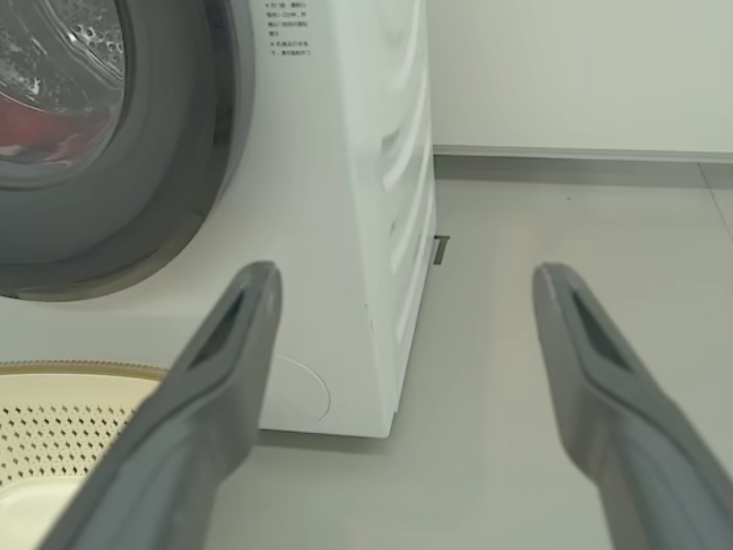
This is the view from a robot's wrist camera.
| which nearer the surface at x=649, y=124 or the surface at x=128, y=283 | The surface at x=128, y=283 |
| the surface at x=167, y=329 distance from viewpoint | 60.4 centimeters |
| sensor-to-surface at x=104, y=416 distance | 61.4 centimeters |
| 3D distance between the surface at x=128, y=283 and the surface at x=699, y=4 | 83.7 centimeters |
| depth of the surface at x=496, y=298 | 85.4 centimeters |
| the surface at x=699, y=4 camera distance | 87.9 centimeters |
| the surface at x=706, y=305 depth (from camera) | 78.8 centimeters |
